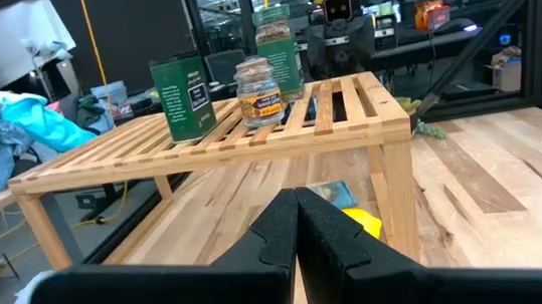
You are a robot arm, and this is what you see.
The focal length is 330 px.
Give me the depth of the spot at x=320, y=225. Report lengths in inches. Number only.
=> 3.0
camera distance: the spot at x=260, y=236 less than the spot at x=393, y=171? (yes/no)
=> Yes.
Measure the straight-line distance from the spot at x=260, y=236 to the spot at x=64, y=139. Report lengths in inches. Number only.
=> 59.8
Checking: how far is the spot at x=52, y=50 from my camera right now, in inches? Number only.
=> 149.5
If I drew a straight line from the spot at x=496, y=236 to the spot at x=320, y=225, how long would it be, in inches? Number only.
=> 13.7
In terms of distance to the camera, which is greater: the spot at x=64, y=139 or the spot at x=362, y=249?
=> spot at x=64, y=139
